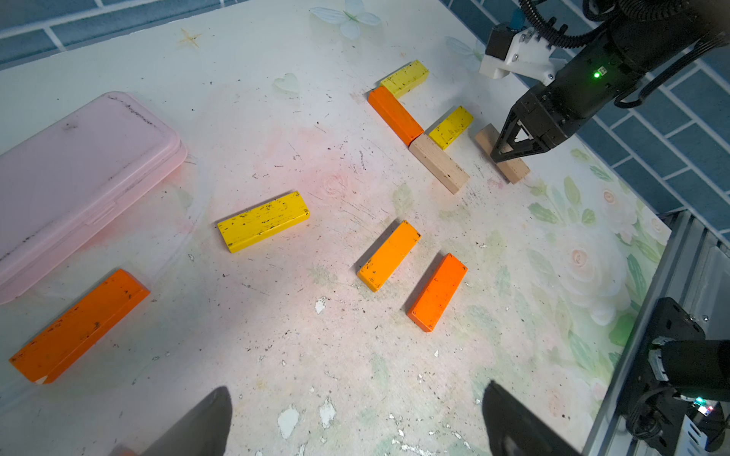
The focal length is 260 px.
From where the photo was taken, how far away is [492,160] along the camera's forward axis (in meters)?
0.39

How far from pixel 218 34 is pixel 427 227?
14.60 inches

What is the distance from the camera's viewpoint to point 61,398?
199 mm

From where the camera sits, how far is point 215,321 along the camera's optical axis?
24.0 cm

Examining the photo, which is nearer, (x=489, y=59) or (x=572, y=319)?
(x=489, y=59)

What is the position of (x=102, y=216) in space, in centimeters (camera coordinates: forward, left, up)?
(23.2, 23.1, 2.2)

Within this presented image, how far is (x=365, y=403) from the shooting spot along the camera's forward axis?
24.7cm

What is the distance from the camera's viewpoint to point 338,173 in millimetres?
319

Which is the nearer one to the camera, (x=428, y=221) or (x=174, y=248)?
(x=174, y=248)

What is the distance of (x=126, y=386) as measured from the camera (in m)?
0.21

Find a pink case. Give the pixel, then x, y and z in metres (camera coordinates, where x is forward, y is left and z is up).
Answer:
(78, 173), at (0.225, 0.245, 0.057)

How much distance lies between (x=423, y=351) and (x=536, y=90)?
29.6 cm

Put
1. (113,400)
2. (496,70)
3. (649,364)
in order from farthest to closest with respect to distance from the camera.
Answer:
(649,364)
(496,70)
(113,400)

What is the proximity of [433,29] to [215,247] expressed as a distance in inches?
19.79

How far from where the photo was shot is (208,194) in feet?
0.90

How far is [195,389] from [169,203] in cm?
17.1

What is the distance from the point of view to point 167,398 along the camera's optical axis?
215mm

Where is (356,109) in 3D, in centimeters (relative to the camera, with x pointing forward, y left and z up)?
(35.9, 0.1, 17.4)
